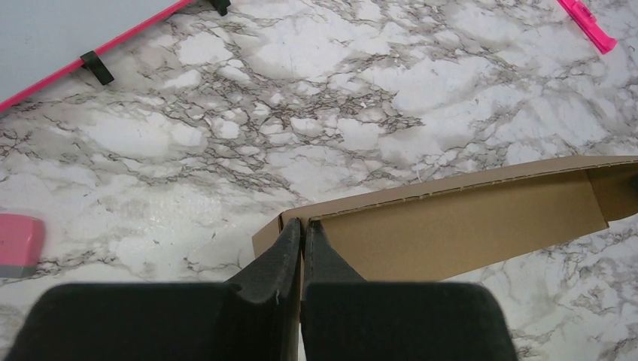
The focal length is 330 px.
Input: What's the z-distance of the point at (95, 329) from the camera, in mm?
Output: The camera is 31 mm from the point at (95, 329).
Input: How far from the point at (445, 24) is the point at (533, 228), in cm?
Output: Somewhere around 36.6 cm.
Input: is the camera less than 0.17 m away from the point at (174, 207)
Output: no
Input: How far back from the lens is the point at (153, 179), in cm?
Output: 33.5 cm.
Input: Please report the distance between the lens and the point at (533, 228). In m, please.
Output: 0.237 m from the camera.
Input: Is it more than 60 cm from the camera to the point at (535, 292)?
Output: no
